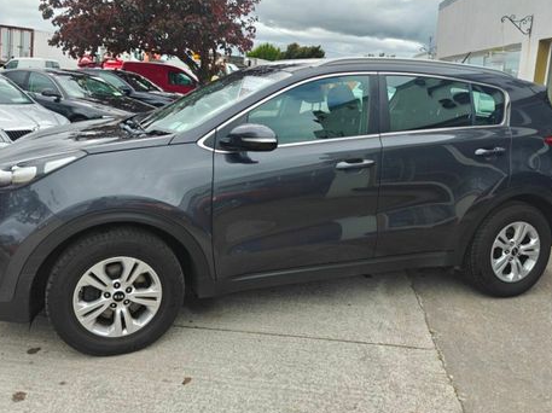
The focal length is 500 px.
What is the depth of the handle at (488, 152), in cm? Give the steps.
Opposite edges: (474, 153), (505, 151)
True size ≈ 20.9 cm
Size in pixels = √((505 − 474)² + (153 − 151)²) = 31 px
Depth = focal length × true size ÷ size in pixels = 500 × 20.9 ÷ 31 = 337.1 cm
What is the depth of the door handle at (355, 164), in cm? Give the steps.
Opposite edges: (335, 166), (375, 162)
True size ≈ 23.8 cm
Size in pixels = √((375 − 335)² + (166 − 162)²) = 40 px
Depth = focal length × true size ÷ size in pixels = 500 × 23.8 ÷ 40 = 297.5 cm
